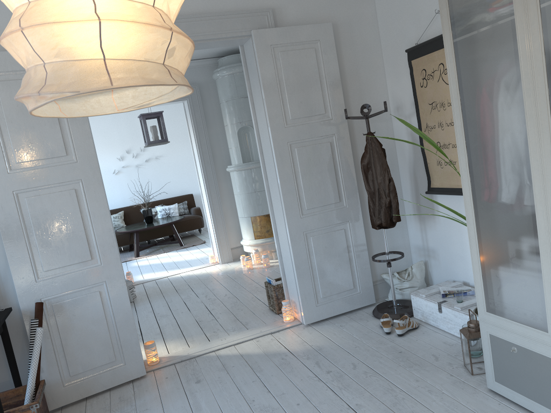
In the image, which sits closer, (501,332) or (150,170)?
(501,332)

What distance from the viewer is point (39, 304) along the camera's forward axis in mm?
3051

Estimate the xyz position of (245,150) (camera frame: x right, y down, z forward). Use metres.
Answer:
(-0.40, -0.87, 6.36)

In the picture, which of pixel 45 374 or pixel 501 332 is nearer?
pixel 501 332

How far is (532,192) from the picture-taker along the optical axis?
4.26 meters

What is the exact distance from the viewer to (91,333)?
3274 millimetres

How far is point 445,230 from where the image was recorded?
12.3 ft

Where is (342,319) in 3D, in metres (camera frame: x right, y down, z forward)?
(0.55, 0.85, 3.89)

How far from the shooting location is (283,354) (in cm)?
343

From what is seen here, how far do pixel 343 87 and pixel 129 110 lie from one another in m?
3.12

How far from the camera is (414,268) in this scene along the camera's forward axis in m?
4.02

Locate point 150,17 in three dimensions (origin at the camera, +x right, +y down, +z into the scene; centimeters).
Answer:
(-21, -33, 80)

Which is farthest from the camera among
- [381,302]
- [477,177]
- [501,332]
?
[477,177]

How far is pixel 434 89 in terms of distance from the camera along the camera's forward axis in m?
3.47

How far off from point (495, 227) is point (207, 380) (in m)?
3.04

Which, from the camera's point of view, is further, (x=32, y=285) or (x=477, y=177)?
(x=477, y=177)

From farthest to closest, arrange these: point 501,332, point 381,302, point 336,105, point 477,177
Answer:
point 477,177 > point 381,302 > point 336,105 > point 501,332

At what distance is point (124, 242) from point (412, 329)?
6953 mm

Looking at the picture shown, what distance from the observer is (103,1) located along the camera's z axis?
2.52 feet

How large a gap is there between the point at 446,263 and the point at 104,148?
8.00 meters

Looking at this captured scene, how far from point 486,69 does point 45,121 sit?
395 centimetres

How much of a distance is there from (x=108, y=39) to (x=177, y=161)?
9.87 meters

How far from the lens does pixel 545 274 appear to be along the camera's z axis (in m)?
2.03
